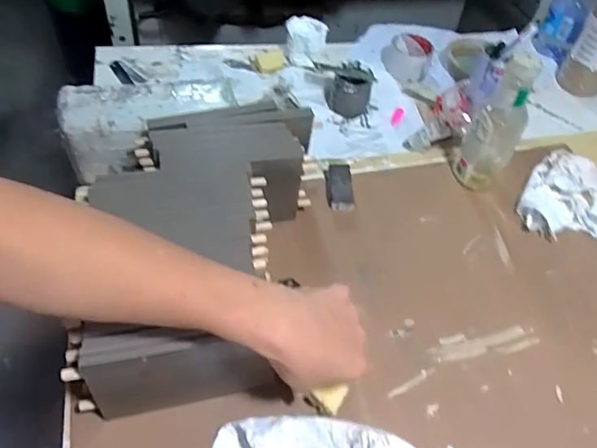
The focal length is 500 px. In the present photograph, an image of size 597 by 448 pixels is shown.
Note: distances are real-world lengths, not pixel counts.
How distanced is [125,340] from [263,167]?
0.238m

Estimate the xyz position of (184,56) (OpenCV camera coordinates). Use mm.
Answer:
(-198, -294, 881)

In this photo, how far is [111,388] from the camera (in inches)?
17.54

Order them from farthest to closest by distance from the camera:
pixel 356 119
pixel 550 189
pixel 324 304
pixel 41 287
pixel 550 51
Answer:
pixel 550 51
pixel 356 119
pixel 550 189
pixel 324 304
pixel 41 287

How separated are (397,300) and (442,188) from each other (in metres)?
0.210

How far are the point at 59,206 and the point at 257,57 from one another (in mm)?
607

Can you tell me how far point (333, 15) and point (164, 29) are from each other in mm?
584

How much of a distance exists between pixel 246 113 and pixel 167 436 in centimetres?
35.1

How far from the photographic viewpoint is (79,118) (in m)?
0.627

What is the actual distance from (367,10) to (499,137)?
4.284 feet

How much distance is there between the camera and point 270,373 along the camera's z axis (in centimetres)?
50.4

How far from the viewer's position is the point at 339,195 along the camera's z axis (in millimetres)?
665

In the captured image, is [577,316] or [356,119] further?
[356,119]

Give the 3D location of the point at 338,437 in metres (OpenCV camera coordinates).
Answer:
(0.036, 0.183, 0.449)

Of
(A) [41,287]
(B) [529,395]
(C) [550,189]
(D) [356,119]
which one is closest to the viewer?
(A) [41,287]

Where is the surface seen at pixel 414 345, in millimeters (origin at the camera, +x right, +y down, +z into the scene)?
(129, 133, 558)

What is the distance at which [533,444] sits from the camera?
0.501 metres

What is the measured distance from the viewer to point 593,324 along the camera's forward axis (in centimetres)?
59.1

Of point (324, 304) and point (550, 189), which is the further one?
point (550, 189)

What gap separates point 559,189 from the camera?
703 millimetres

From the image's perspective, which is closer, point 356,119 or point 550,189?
point 550,189

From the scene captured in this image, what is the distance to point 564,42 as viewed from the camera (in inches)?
38.62

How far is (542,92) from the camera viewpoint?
93.7cm
